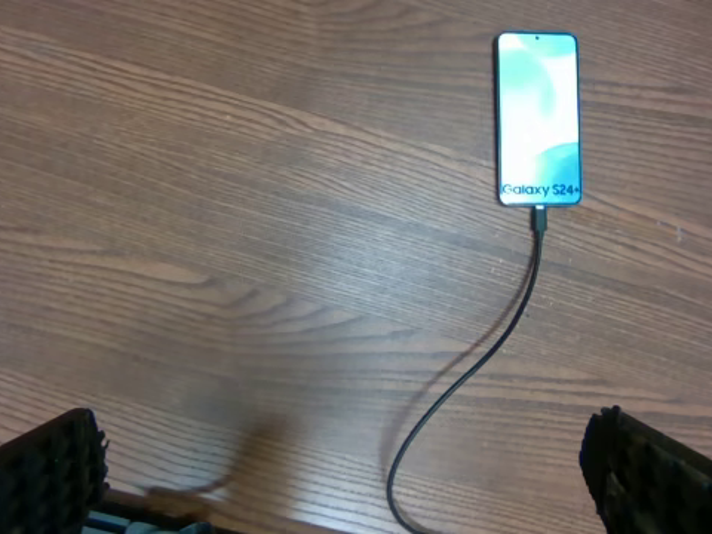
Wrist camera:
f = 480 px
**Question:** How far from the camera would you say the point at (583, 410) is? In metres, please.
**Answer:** 0.437m

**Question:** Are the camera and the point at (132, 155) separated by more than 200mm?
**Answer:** yes

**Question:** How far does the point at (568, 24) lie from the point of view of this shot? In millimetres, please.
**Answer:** 451mm

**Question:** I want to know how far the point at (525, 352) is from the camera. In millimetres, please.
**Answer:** 434mm

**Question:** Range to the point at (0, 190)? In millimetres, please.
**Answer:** 393mm

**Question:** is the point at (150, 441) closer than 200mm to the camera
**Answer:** no

